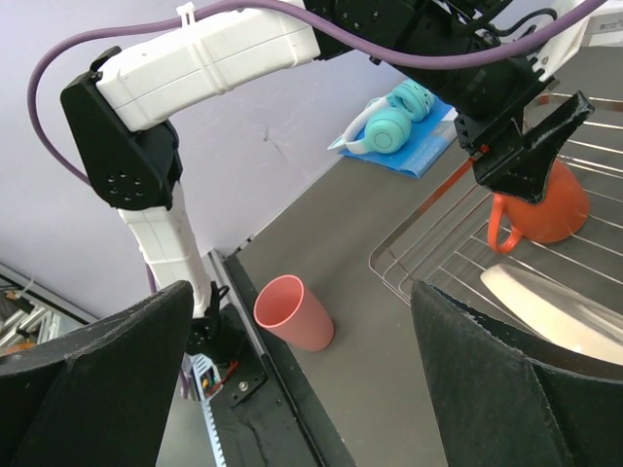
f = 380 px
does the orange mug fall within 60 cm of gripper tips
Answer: yes
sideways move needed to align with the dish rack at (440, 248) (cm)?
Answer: Taken left-right from the claw, the dish rack is located 18.8 cm to the right.
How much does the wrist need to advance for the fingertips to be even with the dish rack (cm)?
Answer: Measured along the approach axis, the fingertips are short of the dish rack by 25.4 cm.
